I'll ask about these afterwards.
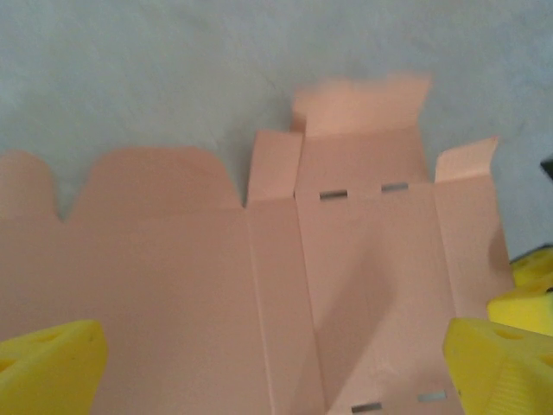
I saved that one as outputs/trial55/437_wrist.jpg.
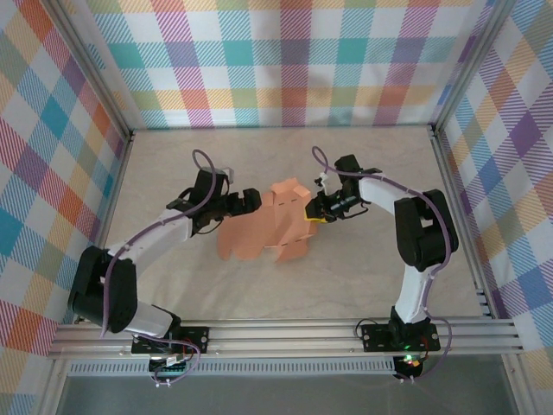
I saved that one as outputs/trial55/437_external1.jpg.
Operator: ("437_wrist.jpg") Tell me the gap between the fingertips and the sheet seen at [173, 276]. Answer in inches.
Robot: 4.6
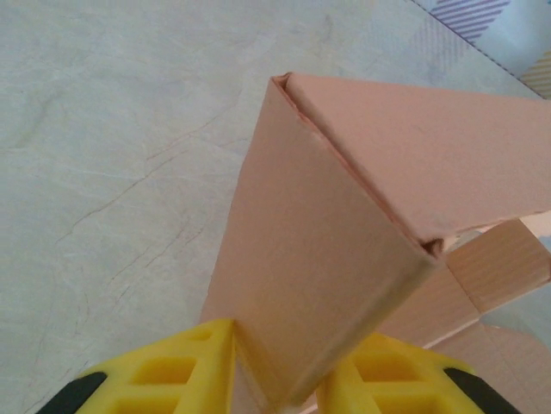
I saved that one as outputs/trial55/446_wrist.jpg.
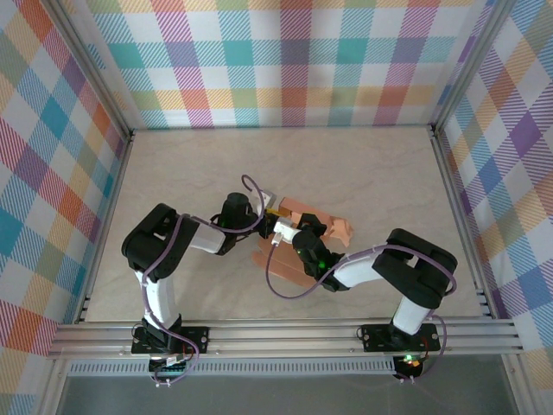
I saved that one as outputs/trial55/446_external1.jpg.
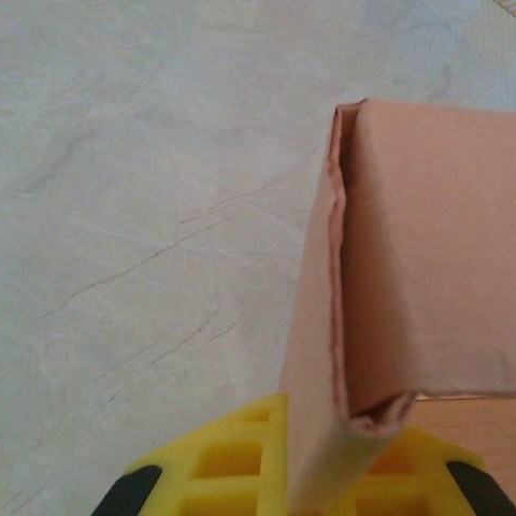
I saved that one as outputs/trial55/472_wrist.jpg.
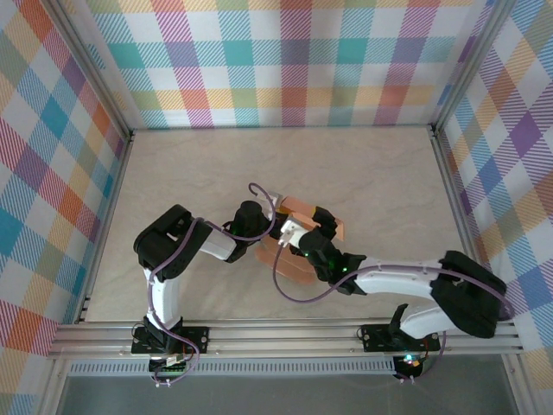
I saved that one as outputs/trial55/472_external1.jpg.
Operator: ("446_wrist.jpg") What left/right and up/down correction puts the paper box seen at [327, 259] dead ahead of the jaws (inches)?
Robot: right: 0.3; up: 1.6
